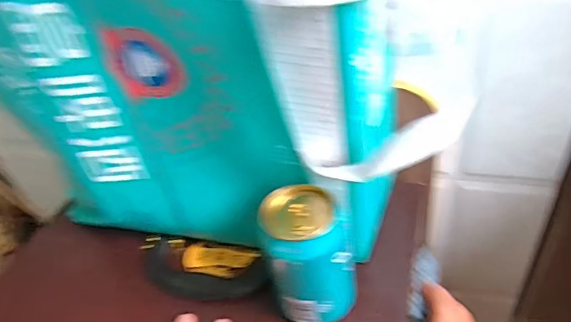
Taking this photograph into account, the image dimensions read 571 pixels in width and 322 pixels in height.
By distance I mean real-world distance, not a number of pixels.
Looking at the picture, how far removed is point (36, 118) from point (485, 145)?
42.6 centimetres

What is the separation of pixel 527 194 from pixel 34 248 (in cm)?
55.6

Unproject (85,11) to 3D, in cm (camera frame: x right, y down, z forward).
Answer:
(-12.6, -9.6, 33.1)

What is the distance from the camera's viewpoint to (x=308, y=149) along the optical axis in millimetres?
332

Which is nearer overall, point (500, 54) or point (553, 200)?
point (500, 54)

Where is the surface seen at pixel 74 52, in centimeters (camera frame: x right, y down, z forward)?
(-14.0, -7.3, 35.0)

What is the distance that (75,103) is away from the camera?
370mm

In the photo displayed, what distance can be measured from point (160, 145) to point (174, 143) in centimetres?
1.3

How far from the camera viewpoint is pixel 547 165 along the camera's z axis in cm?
49.1

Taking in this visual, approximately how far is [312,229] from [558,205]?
0.40 m

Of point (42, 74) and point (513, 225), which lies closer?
point (42, 74)

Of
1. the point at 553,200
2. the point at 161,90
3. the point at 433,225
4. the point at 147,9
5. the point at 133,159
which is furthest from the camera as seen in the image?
the point at 433,225

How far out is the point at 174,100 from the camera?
14.22 inches

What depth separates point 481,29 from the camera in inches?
16.69

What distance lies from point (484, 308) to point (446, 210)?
24.1 cm

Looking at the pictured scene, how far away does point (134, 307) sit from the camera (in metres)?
0.57

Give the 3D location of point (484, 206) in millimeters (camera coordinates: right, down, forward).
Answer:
(256, 58, 557)

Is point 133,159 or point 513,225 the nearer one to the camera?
point 133,159

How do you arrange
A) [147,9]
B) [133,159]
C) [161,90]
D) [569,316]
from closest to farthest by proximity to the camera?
[147,9]
[161,90]
[133,159]
[569,316]

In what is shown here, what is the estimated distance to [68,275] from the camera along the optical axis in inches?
21.65

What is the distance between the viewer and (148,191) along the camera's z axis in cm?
42.7

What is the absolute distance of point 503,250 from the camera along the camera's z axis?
0.60m

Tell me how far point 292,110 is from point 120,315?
1.250 ft
